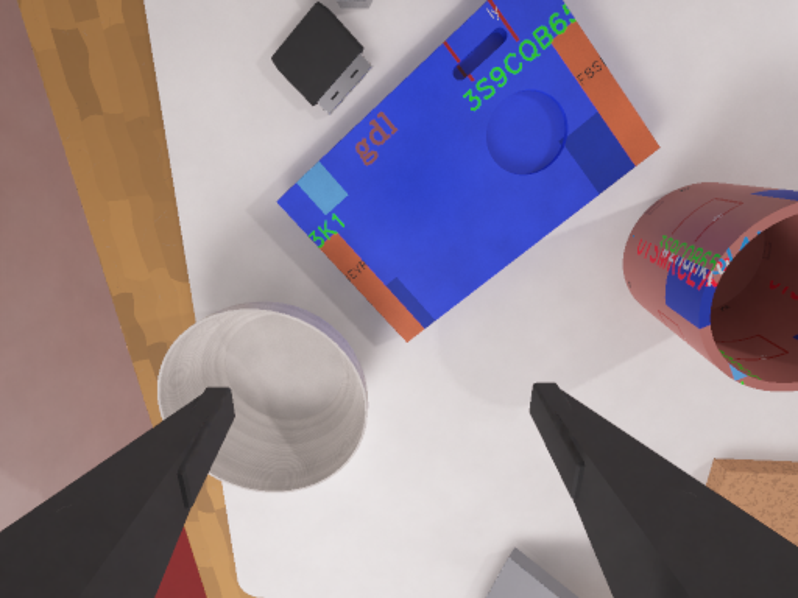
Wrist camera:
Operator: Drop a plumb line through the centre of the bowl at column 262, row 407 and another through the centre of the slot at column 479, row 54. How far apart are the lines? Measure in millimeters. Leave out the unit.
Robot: 219
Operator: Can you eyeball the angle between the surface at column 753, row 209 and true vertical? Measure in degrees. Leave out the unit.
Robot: 1
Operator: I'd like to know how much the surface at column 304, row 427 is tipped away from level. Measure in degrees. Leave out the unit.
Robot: 50
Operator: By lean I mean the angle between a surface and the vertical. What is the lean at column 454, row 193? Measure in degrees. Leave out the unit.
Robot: 90
